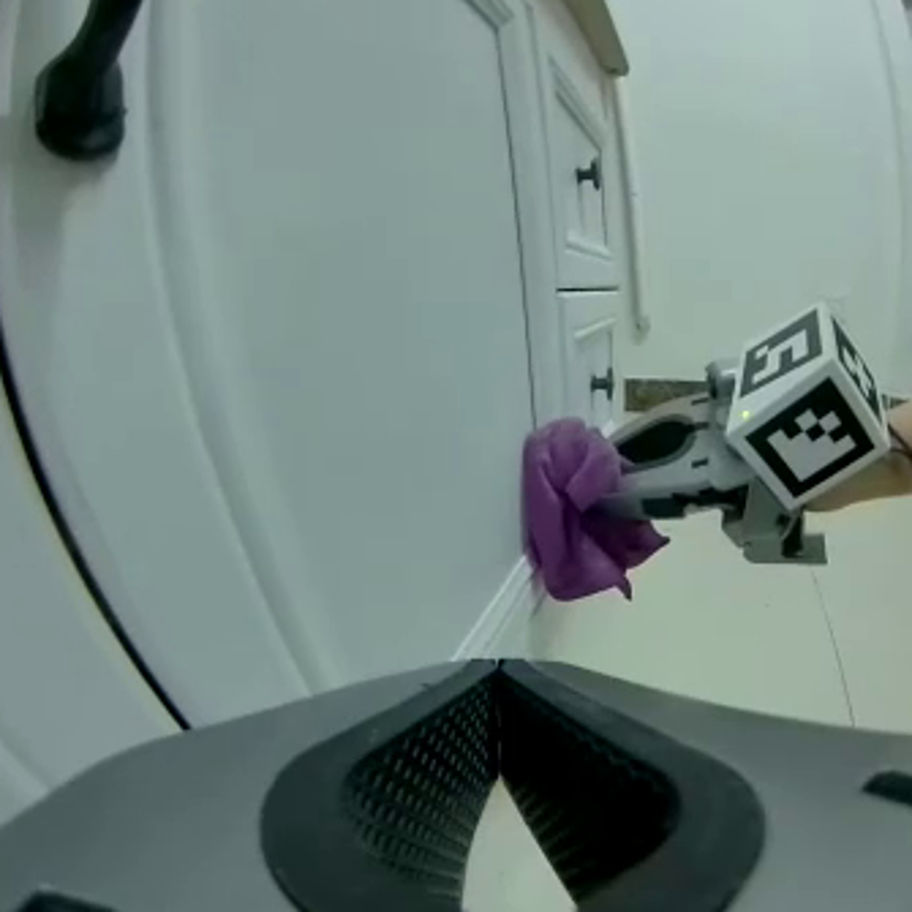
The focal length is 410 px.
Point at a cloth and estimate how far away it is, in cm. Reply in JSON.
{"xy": [575, 513], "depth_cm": 27.1}
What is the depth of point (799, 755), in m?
0.049
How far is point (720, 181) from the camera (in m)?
1.003
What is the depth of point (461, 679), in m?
0.097
